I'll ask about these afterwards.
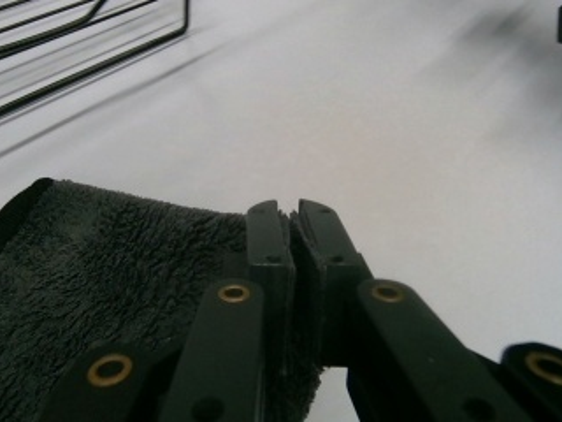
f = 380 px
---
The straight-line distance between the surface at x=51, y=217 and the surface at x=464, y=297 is 20.4 cm.
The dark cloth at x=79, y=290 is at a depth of 14.2 cm.
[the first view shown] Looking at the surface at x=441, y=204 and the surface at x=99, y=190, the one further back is the surface at x=441, y=204.
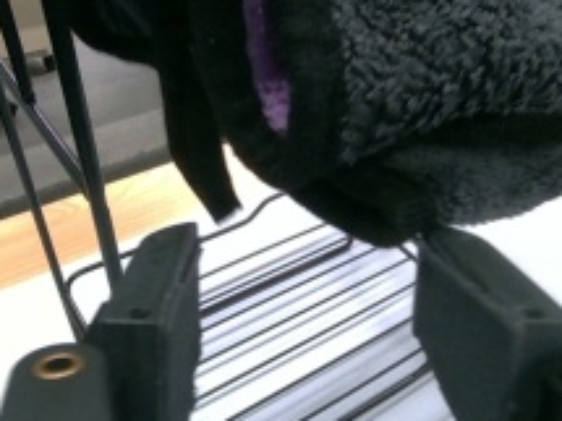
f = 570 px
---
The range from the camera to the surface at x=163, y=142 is 164.8 cm.
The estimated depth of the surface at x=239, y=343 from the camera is 33.7 cm.
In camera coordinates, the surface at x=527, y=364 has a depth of 7.2 cm.
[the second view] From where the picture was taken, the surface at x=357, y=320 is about 36.0 cm away.
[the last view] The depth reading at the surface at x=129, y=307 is 7.5 cm.
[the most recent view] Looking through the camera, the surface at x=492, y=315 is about 7.7 cm away.
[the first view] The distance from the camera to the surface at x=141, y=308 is 13.9 cm.
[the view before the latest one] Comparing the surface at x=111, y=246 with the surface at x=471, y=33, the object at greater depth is the surface at x=471, y=33.
